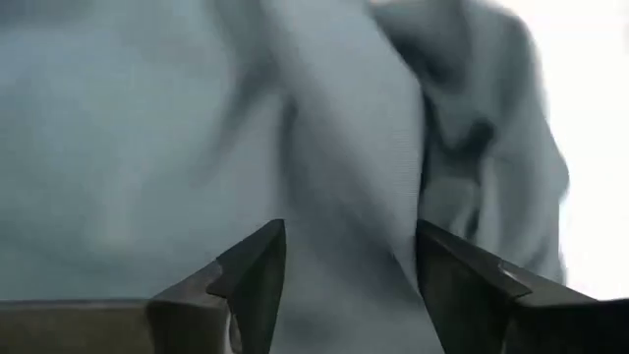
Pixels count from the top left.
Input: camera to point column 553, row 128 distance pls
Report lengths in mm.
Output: 157 millimeters or so.
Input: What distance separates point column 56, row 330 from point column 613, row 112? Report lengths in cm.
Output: Around 22.2 centimeters, point to point.
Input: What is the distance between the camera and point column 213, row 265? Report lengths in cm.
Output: Roughly 7.3 centimeters.
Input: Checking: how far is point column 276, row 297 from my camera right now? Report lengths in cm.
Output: Point column 276, row 297 sits about 9.2 centimeters away.
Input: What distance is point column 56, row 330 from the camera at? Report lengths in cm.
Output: I'd say 3.7 centimeters.
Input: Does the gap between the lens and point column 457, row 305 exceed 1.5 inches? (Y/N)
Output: Y.
